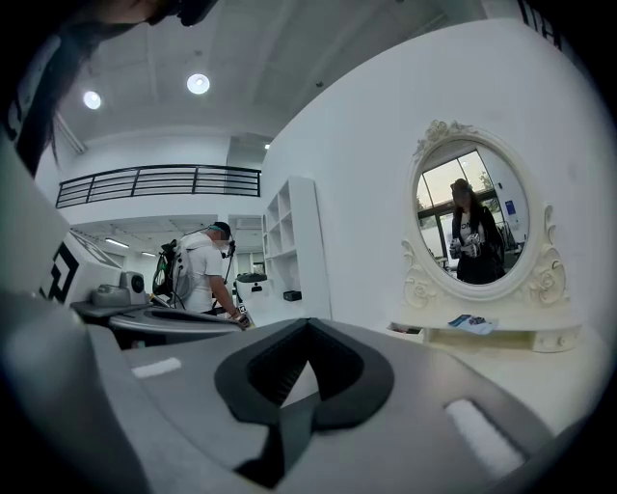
The distance from the camera to point (236, 157) is 3.47 m.
The estimated depth of point (437, 198) from the camera is 0.47 m.
The segment joining point (271, 224) and point (281, 214) has a length of 0.40 m.
The camera sees point (373, 118) at a depth of 0.68 m.
